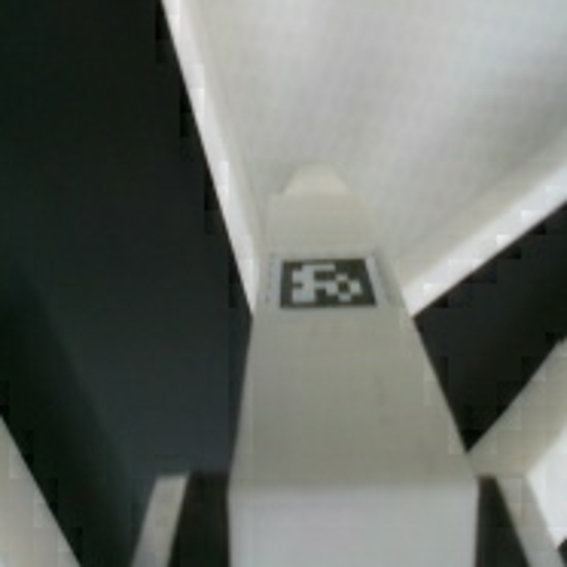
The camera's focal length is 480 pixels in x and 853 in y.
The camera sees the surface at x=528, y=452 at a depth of 0.178 metres.
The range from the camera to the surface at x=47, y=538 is 0.218 metres.
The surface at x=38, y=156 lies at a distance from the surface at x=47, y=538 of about 0.093 metres.
